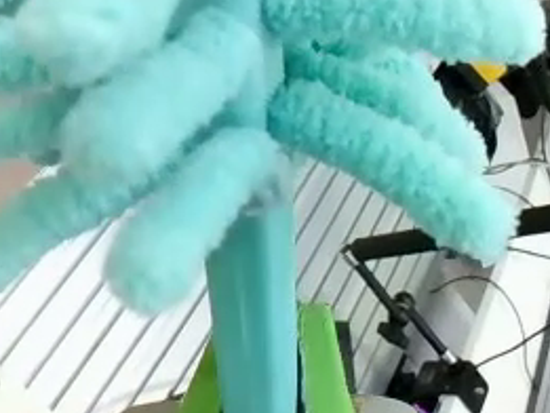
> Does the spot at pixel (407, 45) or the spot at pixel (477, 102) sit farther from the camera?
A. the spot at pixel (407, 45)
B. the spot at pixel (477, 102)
B
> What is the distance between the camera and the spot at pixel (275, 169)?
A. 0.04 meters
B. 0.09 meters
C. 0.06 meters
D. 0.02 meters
B
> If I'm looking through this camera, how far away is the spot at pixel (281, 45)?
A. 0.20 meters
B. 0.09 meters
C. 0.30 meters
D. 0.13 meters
B
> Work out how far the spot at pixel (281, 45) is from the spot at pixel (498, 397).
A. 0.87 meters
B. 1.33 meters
A
